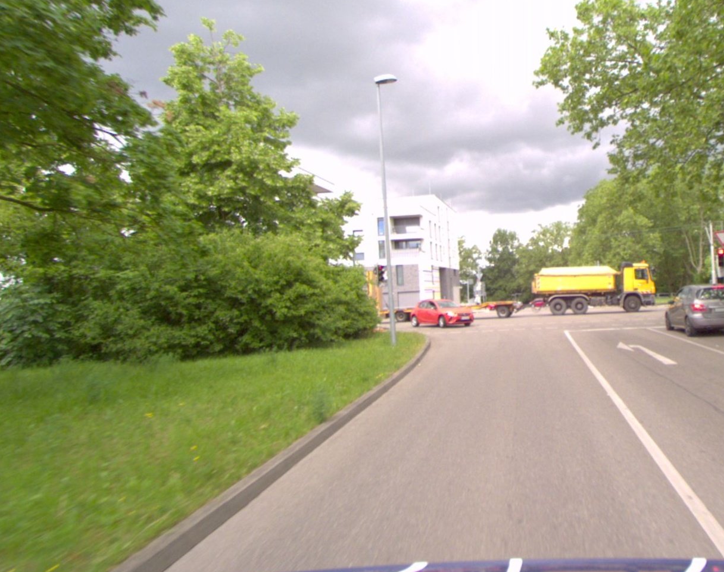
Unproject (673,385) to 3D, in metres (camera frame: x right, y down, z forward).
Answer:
(5.20, 1.69, 8.11)

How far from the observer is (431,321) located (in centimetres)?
2812

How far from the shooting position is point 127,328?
1588cm

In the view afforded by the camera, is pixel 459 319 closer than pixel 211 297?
No

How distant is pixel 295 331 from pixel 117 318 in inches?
169

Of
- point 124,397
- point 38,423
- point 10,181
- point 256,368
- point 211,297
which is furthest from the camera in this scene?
point 10,181

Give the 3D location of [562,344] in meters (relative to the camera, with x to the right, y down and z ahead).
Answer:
(6.15, 1.80, 15.71)

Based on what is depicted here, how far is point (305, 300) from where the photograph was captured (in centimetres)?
1801

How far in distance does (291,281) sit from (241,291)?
130 centimetres

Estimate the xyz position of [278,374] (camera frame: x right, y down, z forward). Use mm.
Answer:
(-1446, 1728, 11436)

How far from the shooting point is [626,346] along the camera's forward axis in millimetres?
13976

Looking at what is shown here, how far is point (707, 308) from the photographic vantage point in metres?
13.6

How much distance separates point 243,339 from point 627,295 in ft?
77.0

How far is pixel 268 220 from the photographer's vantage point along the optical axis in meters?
22.2

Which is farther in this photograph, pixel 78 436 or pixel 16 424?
pixel 16 424

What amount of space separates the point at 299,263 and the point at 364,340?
3817mm

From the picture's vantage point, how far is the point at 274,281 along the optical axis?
15834mm

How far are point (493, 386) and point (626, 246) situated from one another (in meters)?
58.0

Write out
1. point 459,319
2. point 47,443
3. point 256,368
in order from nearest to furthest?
point 47,443, point 256,368, point 459,319

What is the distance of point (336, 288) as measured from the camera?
19232 mm

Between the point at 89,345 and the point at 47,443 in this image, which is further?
the point at 89,345

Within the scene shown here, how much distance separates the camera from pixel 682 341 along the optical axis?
14.0 m

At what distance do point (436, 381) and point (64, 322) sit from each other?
35.3 ft
